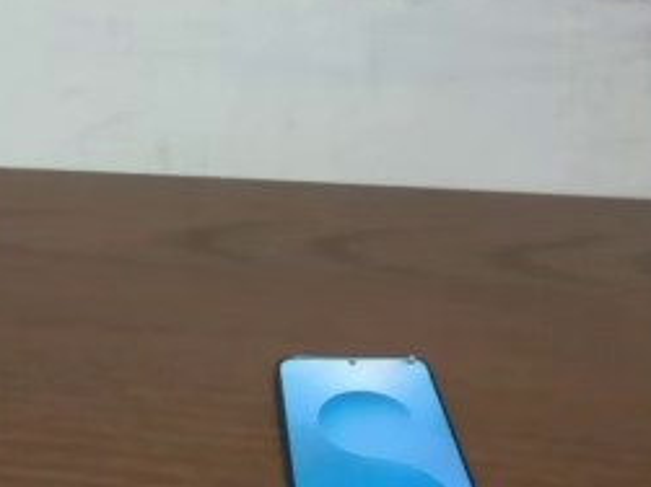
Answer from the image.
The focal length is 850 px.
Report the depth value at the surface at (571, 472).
36.9 centimetres
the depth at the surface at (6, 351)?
40.1 centimetres
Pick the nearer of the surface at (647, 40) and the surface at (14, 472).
the surface at (14, 472)
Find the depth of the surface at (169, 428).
36.3 centimetres
